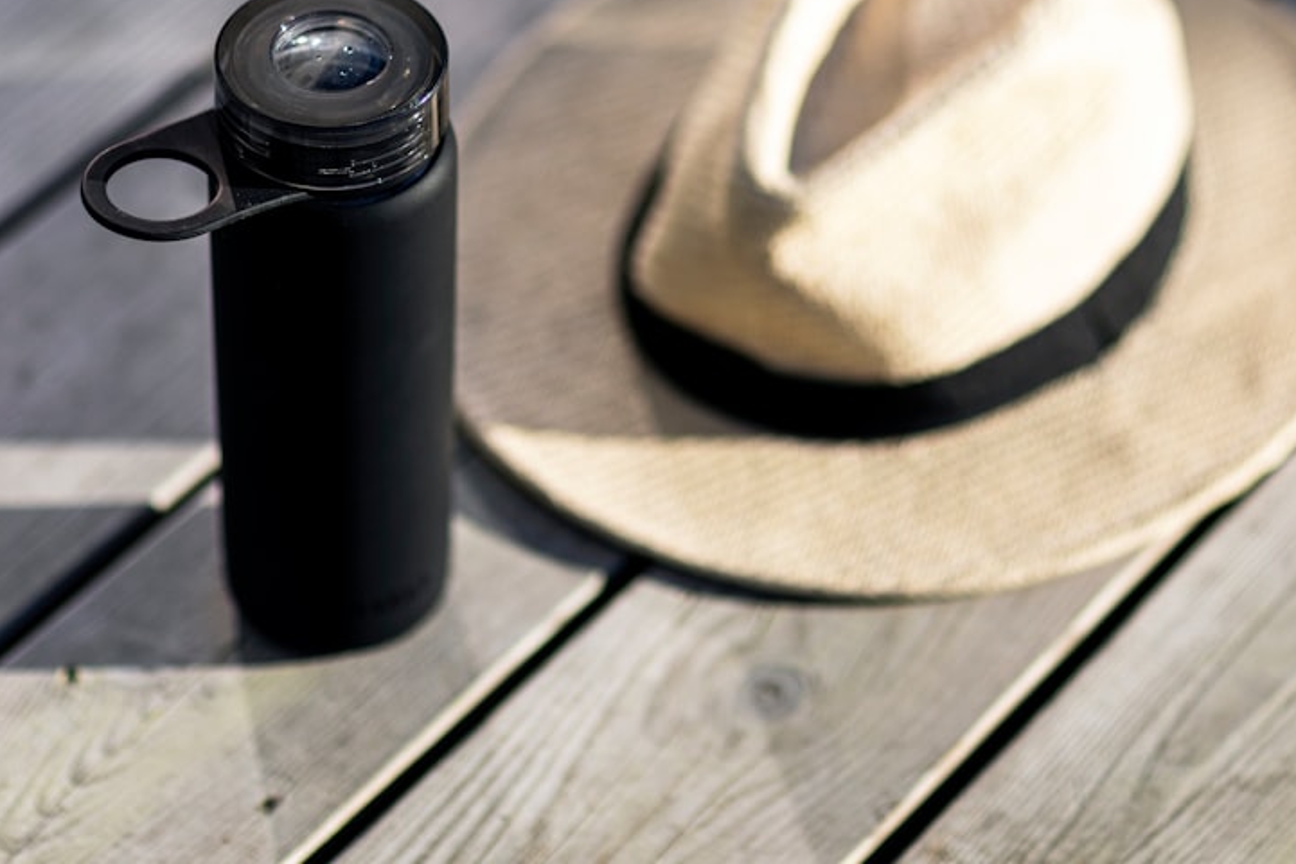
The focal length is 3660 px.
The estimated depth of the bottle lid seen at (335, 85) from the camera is 99.6 cm.
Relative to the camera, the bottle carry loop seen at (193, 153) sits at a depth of 99.9 cm.
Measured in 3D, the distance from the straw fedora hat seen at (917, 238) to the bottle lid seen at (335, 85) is 23.1 cm.
